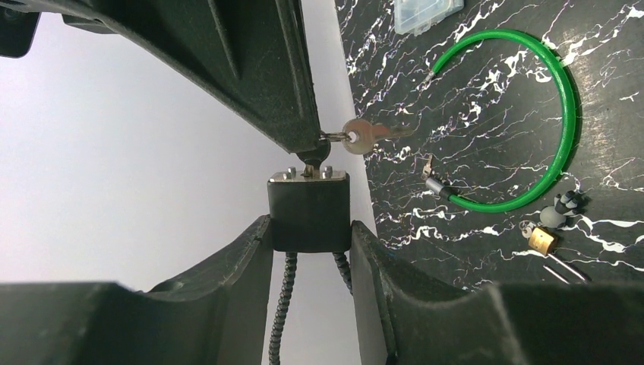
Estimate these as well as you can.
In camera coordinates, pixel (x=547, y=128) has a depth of 41.4 cm.
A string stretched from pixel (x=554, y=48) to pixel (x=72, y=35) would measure 91.0 cm.
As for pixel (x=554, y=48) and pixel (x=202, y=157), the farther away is pixel (x=202, y=157).
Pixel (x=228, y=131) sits 79.2 cm from the camera.
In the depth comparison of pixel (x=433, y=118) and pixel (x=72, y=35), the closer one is pixel (x=433, y=118).
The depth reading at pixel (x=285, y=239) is 13.4 cm.
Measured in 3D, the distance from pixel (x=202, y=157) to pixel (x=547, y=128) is 65.8 cm.
